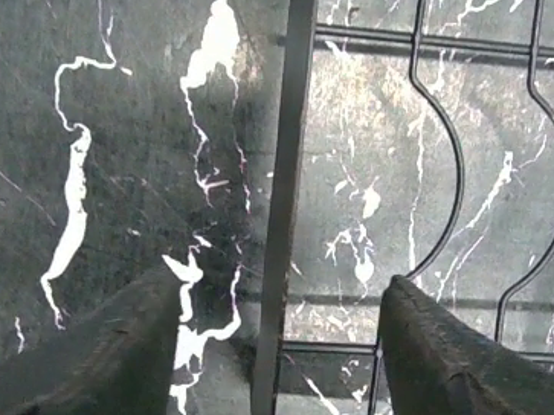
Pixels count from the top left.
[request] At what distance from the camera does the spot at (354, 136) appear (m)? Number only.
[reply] 0.206
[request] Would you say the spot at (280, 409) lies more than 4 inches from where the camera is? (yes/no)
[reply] yes
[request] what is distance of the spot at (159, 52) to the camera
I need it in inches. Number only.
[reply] 7.8
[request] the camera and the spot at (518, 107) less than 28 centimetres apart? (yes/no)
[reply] yes
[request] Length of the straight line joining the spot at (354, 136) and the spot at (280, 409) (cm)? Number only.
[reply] 9.2
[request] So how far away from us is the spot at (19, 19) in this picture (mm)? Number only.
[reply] 194
